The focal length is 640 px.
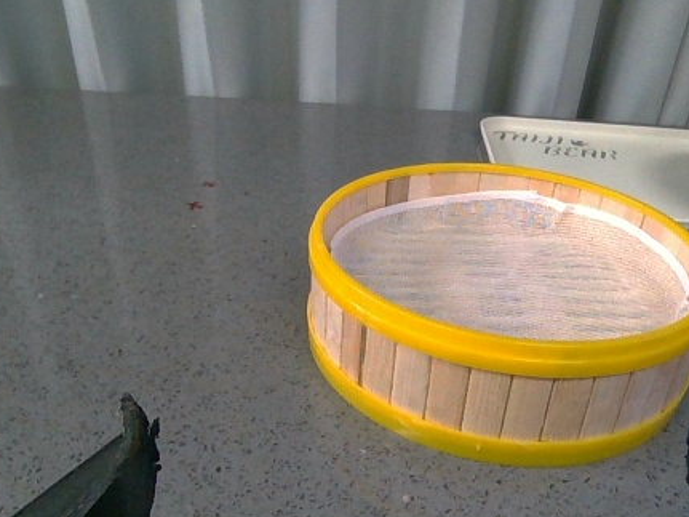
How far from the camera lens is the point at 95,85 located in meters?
0.813

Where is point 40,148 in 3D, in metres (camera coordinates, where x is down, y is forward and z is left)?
(-0.108, 0.647, 0.301)

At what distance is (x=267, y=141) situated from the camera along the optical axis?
0.690m

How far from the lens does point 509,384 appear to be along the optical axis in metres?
0.267

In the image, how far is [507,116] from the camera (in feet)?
2.590

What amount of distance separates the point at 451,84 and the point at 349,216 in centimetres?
43.8

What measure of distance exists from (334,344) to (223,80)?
56.9cm

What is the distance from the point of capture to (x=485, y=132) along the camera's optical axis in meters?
0.726

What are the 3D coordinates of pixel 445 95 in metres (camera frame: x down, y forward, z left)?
(-0.197, 0.793, -0.123)

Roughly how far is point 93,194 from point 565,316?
0.395 m

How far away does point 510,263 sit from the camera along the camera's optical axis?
1.333 ft

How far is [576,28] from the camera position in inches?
29.04

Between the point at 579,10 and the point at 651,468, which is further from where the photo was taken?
the point at 579,10

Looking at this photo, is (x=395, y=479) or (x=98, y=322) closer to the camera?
(x=395, y=479)

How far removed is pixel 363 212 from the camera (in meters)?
0.420

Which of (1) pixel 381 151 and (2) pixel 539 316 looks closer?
(2) pixel 539 316

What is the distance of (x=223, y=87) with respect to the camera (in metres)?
0.807

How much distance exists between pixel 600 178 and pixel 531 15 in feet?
0.775

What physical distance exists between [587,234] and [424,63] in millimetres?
433

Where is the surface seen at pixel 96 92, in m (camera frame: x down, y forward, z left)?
(-0.209, 0.831, 0.313)

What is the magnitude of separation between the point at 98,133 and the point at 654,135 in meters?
0.634

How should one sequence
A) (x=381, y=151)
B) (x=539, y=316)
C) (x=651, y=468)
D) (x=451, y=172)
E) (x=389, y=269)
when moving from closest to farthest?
(x=651, y=468)
(x=539, y=316)
(x=389, y=269)
(x=451, y=172)
(x=381, y=151)

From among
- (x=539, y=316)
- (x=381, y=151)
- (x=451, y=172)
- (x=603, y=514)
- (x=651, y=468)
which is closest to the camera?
(x=603, y=514)
